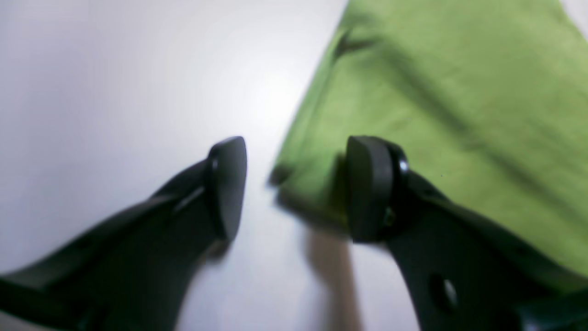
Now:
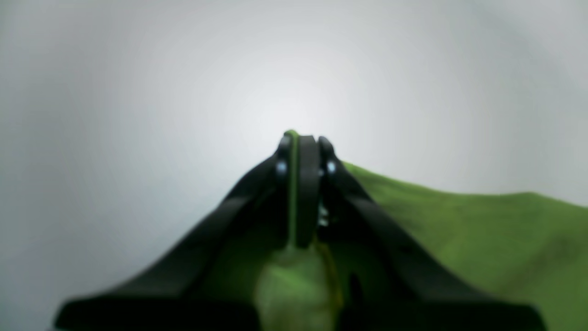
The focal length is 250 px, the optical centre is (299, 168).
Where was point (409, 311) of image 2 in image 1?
on the gripper
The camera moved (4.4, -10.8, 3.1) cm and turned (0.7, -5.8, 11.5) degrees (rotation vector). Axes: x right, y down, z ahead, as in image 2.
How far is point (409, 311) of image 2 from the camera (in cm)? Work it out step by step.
Same point in image 1: it moves with the camera, so can't triangulate
Estimated depth ≈ 3.9 cm
